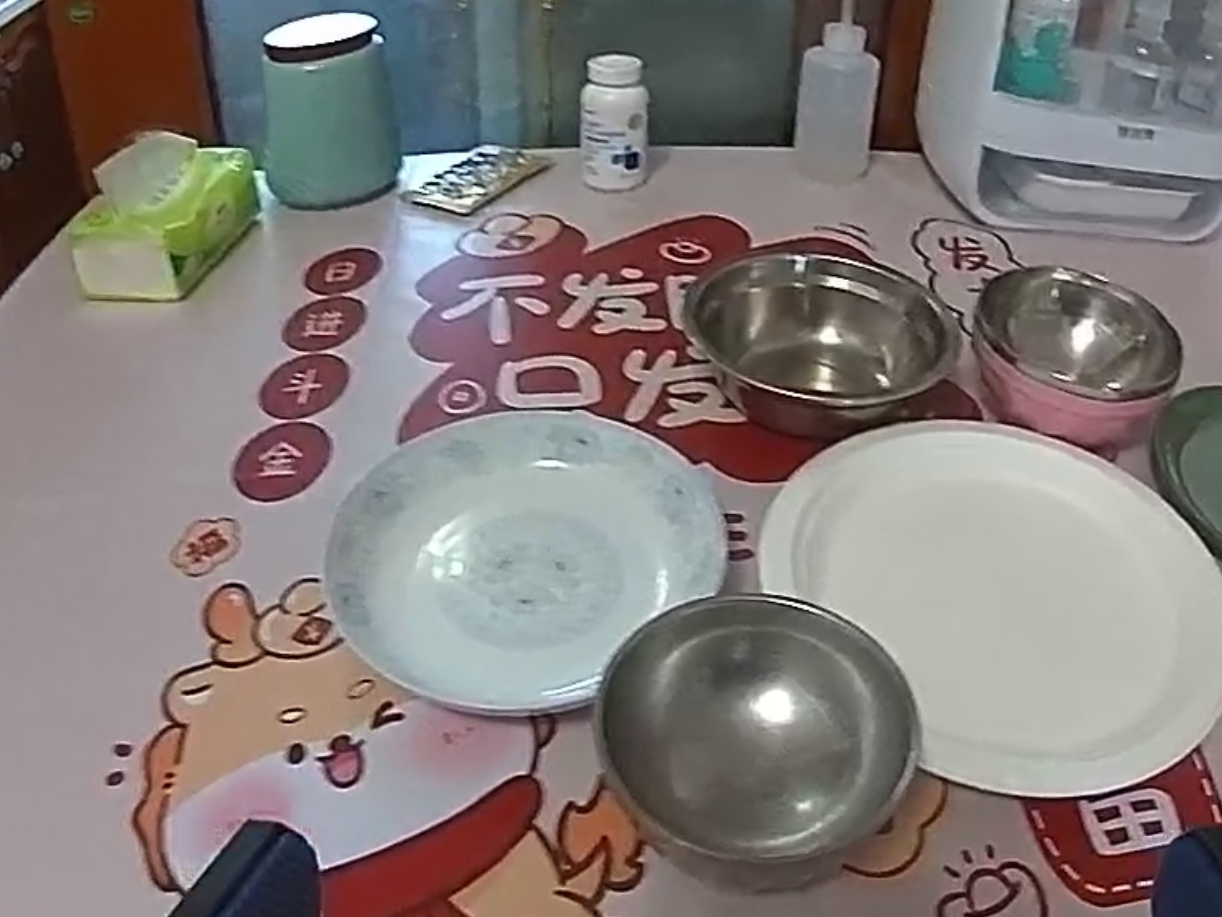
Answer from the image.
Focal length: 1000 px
Depth check: which is nearer the camera, the white plate at pixel (1060, 625) or the small steel bowl at pixel (826, 345)? Format: JSON

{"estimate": "white plate"}

Tell me if the small steel bowl at pixel (826, 345) is wider than 30 cm. Format: JSON

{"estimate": false}

How much distance lies between the small steel bowl at pixel (826, 345) and the white plate at pixel (1060, 625), point to point, in cm? Format: JSON

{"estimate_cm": 23}

